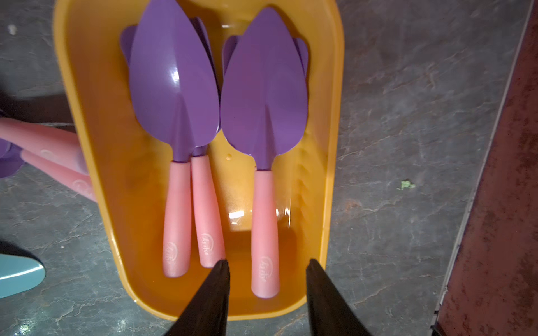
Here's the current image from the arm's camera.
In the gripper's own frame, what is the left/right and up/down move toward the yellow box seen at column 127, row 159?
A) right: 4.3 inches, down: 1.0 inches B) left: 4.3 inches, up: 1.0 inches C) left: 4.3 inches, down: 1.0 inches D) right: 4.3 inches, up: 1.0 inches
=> B
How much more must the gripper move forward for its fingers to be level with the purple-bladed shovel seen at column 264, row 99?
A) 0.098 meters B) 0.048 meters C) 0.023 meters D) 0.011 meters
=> A
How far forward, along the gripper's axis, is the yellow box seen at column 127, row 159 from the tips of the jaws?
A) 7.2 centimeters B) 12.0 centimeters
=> A
